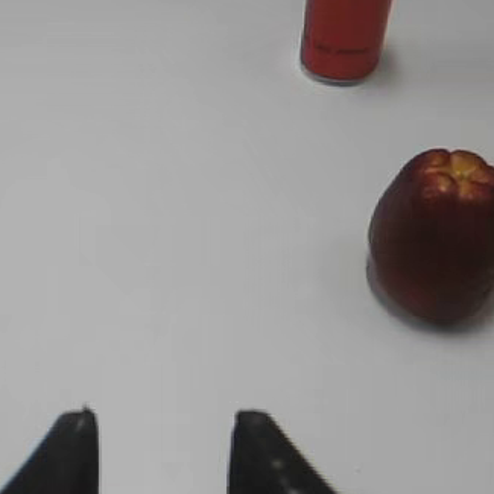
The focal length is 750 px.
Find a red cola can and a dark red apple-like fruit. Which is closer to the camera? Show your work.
Red cola can: at (353, 0), depth ≈ 46.6 cm
Dark red apple-like fruit: at (444, 236), depth ≈ 34.4 cm
Comparison: 34.4 < 46.6
Closer to the camera: dark red apple-like fruit
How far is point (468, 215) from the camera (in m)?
0.339
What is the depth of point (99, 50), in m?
0.541
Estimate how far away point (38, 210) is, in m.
0.441
